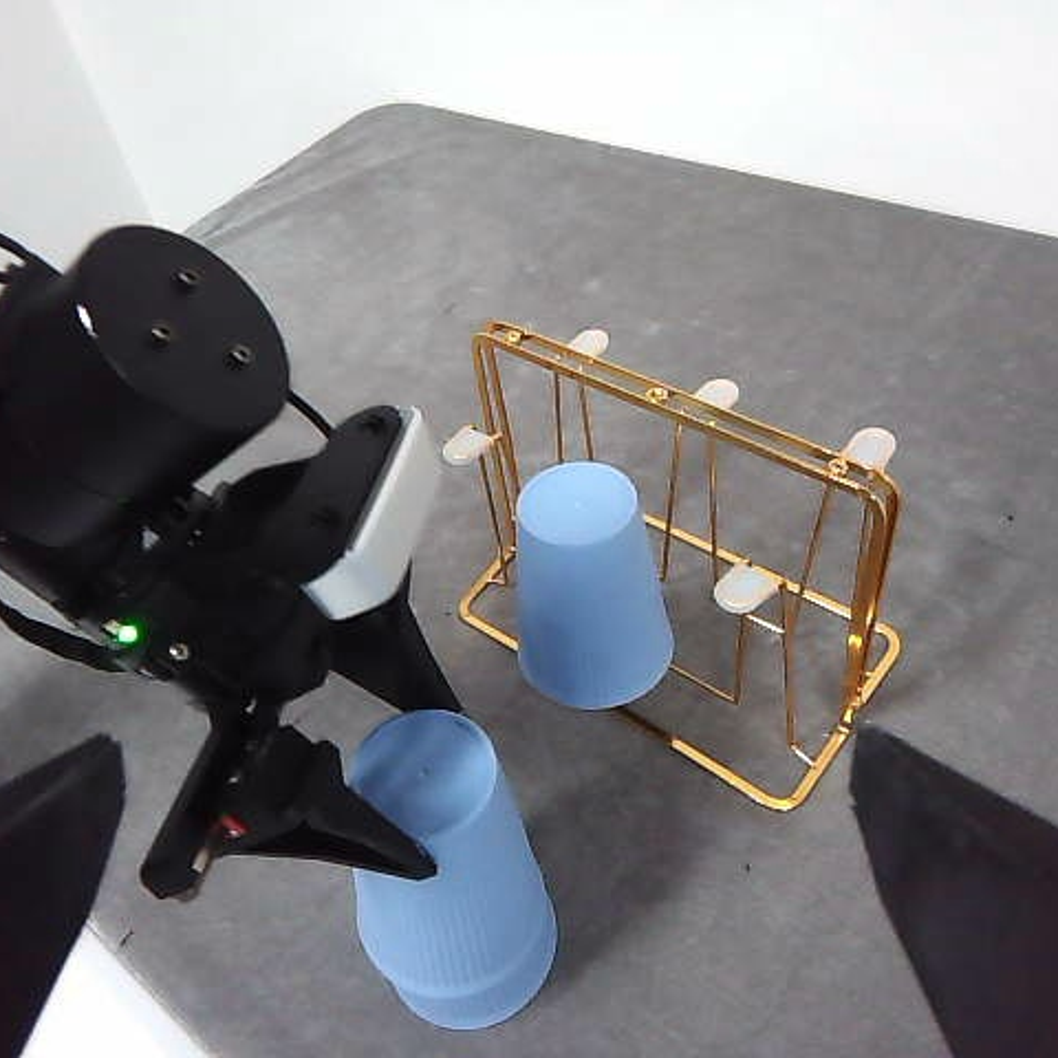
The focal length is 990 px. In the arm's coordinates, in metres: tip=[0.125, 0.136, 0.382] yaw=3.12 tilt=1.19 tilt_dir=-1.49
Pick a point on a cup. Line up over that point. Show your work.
Cup: pixel (461, 942)
Where the gripper would land: below the image
Offset right in the image ~ -0.070 m
Offset up in the image ~ 0.095 m
Image right, in the arm's axes = (cos(yaw), sin(yaw)) = (cos(3.12), sin(3.12)) = (-1.000, 0.022)
Image up, in the arm's axes = (-sin(yaw), cos(yaw)) = (-0.022, -1.000)
Move = offset right * image right + offset up * image up = -0.070 * (-1.000, 0.022) + 0.095 * (-0.022, -1.000) = (0.068, -0.097) m
Goal = tip + move = (0.125, 0.136) + (0.068, -0.097) = (0.193, 0.039) m
Length of the move = sqrt(0.068**2 + (-0.097)**2) = 0.118 m
Lined up before the move (within 0.02 m)? 0.118 >= 0.02, so no
